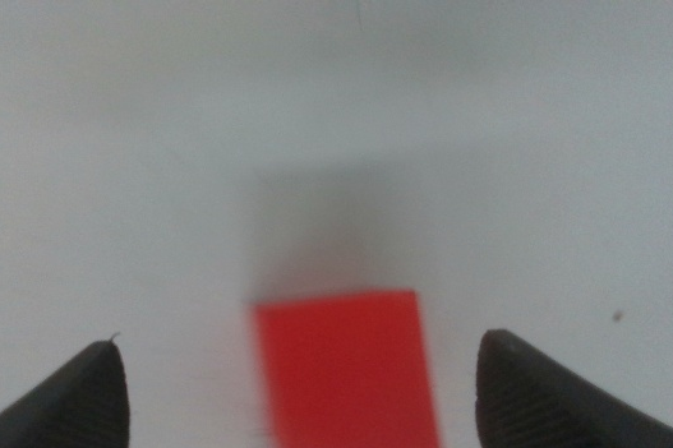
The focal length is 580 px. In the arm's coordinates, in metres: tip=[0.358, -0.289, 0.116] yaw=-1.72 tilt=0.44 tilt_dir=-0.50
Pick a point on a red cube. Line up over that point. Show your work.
Red cube: pixel (344, 359)
Going straight down, the gripper lands at: (270, 345)
Offset right in the image ≈ 0.022 m
Offset up in the image ≈ -0.005 m
Image right, in the arm's axes = (cos(yaw), sin(yaw)) = (cos(-1.72), sin(-1.72)) = (-0.149, -0.989)
Image up, in the arm's axes = (-sin(yaw), cos(yaw)) = (0.989, -0.149)
Move = offset right × image right + offset up × image up = 0.022 × (-0.149, -0.989) + (-0.005) × (0.989, -0.149) = (-0.008, -0.021) m
New position = tip + move = (0.358, -0.289) + (-0.008, -0.021) = (0.350, -0.310) m
Length of the move = √((-0.008)² + (-0.021)²) = 0.022 m
Lined up before moving (within 0.02 m)? 0.022 ≥ 0.02, so no
